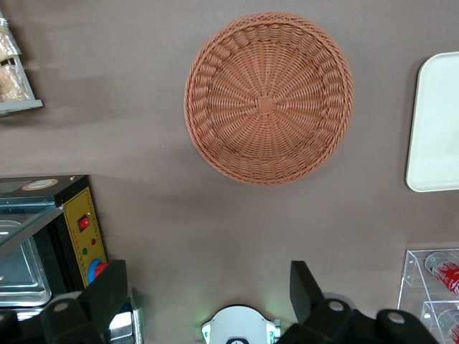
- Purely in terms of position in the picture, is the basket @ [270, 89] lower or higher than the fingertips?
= higher
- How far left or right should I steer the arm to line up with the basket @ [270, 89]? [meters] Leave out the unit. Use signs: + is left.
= -0.085
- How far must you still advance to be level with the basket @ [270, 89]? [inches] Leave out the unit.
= 14.9
